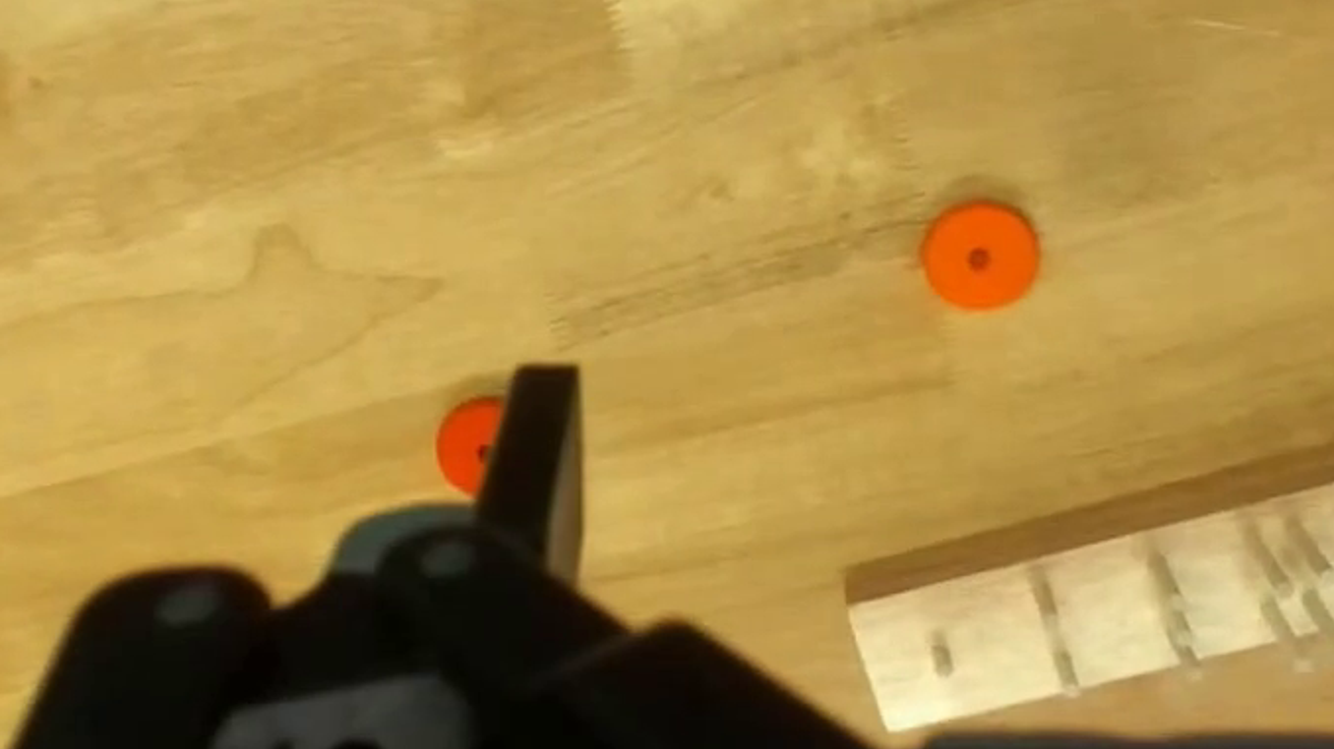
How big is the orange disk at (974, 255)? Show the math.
Physical span ≈ 3.9 cm
Opposite edges: (921, 255), (1039, 255)
Span in the image = 1039 - 921 = 118 px
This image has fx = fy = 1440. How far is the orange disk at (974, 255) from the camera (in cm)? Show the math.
Distance from the camera = focal length * physical span / span in the image = 1440 * 3.9 / 118 = 47.6 cm
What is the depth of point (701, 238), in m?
0.492
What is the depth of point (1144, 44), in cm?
46.7
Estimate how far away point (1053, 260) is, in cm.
48.8
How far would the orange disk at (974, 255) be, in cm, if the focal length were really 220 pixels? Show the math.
Distance from the camera = focal length * physical span / span in the image = 220 * 3.9 / 118 = 7.3 cm
